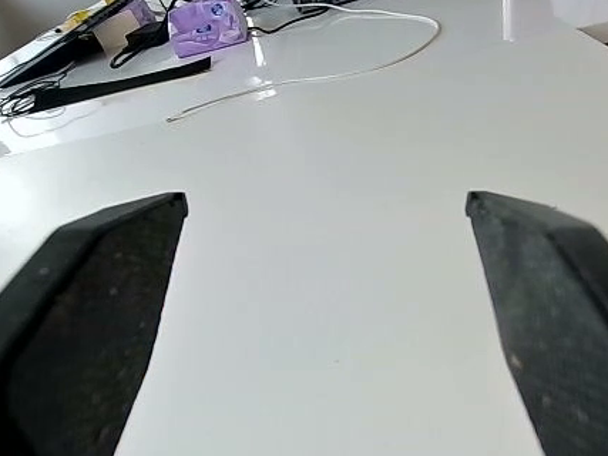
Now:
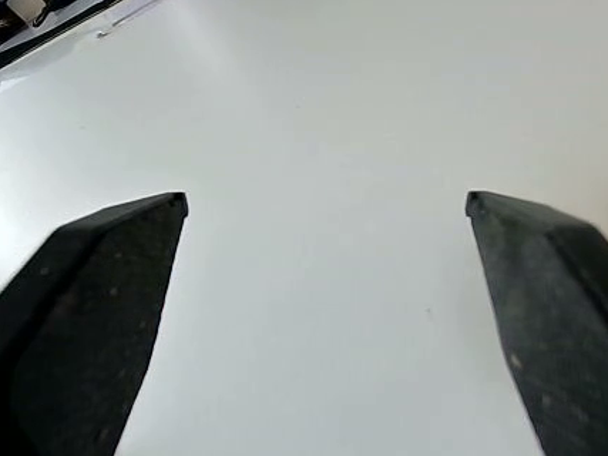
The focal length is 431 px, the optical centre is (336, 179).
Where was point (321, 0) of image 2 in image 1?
[384, 198]
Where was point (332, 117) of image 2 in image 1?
[368, 393]
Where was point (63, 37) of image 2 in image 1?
[136, 91]
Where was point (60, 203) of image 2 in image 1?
hidden
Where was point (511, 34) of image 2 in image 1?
hidden
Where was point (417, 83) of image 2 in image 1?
[460, 394]
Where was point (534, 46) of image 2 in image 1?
hidden
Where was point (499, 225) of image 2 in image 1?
on the gripper
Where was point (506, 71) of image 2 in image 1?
hidden
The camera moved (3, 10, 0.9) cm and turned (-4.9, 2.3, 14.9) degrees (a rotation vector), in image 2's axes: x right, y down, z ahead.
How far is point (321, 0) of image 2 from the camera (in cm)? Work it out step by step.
In image 1: (384, 198)
Lens distortion: small
Corrected for the turn = (384, 198) rotated by (4.9, -2.3, -14.9) degrees = (365, 151)
Shift in y = 151 - 0 = 151 px
Pixels from centre = 151 - 179 = -28 px
Depth = (focal length * move down - pixels from centre * move ahead) / shift = (431 * 10 - (-28) * 0.9) / 151 = (4310 - (-25.2)) / 151 = 4335.2 / 151 = 28.7 cm
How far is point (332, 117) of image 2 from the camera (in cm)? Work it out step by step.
In image 1: (368, 393)
Lens distortion: small
Corrected for the turn = (368, 393) rotated by (4.9, -2.3, -14.9) degrees = (397, 336)
Shift in y = 336 - 117 = 219 px
Pixels from centre = 336 - 179 = 157 px
Depth = (focal length * move down - pixels from centre * move ahead) / shift = (431 * 10 - 157 * 0.9) / 219 = (4310 - 141.3) / 219 = 4168.7 / 219 = 19.0 cm
